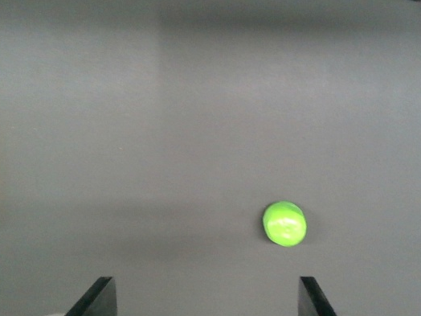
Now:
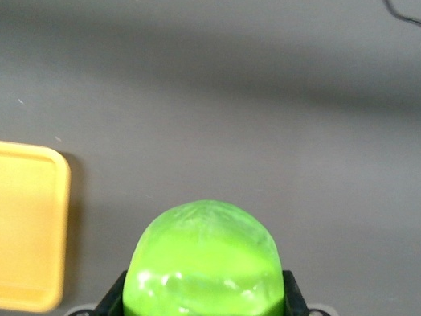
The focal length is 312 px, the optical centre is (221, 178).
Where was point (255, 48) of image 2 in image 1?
out of view
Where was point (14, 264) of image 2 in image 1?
out of view
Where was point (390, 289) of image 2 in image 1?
[260, 196]
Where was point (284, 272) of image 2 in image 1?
on the gripper
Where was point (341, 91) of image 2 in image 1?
[189, 13]
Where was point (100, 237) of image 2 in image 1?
[0, 169]
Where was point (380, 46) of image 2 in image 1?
out of view
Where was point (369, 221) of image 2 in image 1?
[231, 134]
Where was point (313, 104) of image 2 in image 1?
[165, 29]
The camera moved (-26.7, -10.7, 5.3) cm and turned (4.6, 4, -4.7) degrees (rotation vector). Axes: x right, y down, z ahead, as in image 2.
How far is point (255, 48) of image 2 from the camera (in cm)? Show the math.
Match in image 1: out of view, so can't triangulate
Estimated depth ≈ 49.2 cm
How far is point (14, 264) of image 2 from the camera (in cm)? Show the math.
Match in image 1: out of view, so can't triangulate
Estimated depth ≈ 51.6 cm
